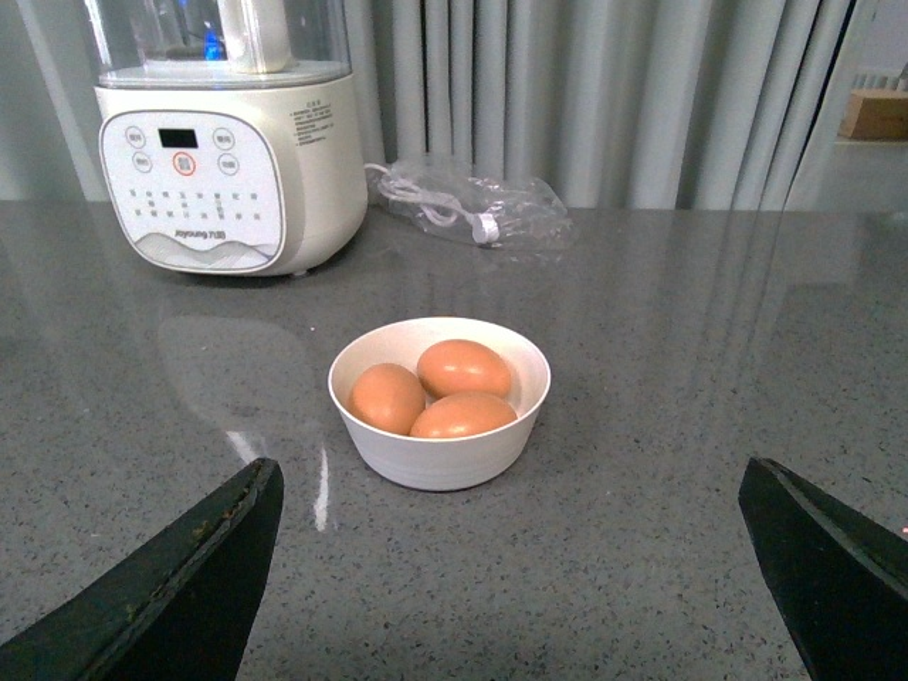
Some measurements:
| width of the bowl in scene (centimetres) | 11 |
| the bowl z distance from camera (centimetres) | 27 |
| the egg near (x=386, y=400) distance from lens (centimetres) | 29 |
